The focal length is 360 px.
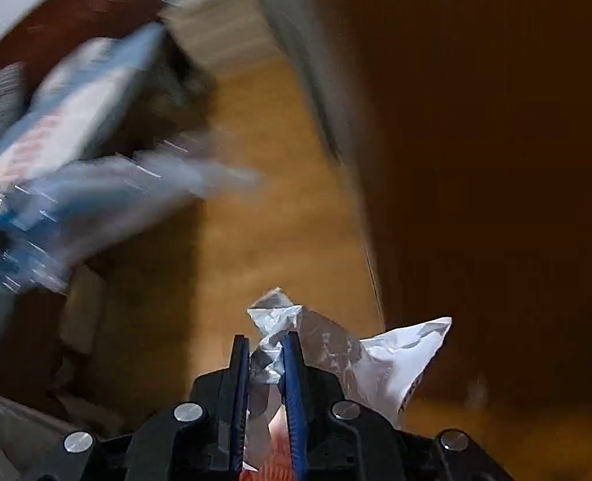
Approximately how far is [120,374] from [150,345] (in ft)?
0.406

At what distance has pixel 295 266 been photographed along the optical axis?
2.952 feet

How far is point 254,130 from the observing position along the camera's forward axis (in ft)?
4.459

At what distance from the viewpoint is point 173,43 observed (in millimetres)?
1607

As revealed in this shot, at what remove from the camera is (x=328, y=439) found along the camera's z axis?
7.5 centimetres

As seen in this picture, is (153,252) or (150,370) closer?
(150,370)

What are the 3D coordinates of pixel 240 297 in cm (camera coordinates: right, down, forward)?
(-14.1, 14.5, 89.1)

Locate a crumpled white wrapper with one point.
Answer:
(379, 359)

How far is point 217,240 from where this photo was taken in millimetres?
1044

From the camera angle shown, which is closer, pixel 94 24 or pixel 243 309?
pixel 243 309

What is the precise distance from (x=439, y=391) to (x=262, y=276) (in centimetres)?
51.7

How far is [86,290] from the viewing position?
3.248 ft

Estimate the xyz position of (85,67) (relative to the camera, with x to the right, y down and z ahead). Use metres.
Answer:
(-1.069, -0.927, 1.465)

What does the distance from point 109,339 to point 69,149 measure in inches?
22.33

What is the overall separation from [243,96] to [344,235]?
1.016 metres

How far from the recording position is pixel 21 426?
1.298 ft

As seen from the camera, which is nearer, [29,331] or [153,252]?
[29,331]

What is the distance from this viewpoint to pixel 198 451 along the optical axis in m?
0.069
